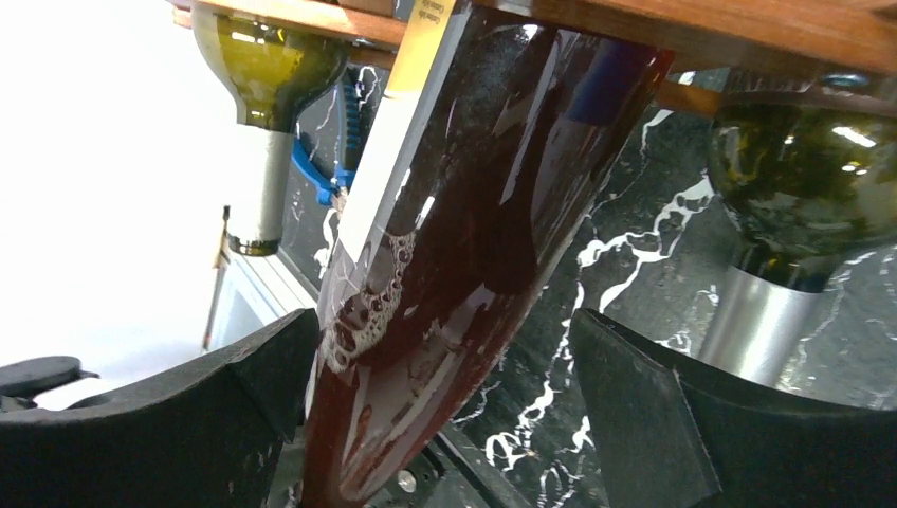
Query: What forward advance puts the fingertips level with the wine bottle located at (x=805, y=134)? Tell me briefly.
Result: 34mm or so.
Query: The wine bottle located at (x=805, y=134), left of the hand or right of it? Tell me briefly.
Result: right
